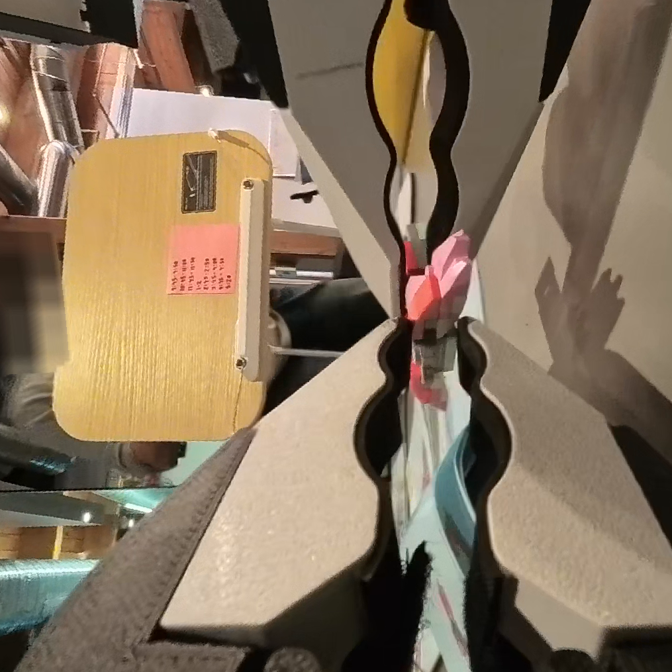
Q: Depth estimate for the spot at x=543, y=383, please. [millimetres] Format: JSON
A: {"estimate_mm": 101}
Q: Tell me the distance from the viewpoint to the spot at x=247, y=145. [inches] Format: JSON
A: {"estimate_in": 25.0}
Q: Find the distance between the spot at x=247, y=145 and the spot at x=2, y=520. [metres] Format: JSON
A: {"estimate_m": 3.669}
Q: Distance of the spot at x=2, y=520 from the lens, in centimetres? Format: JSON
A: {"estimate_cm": 352.1}
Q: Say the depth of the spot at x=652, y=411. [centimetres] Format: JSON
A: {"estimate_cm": 10.9}
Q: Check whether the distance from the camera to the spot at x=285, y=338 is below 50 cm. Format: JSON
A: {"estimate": false}
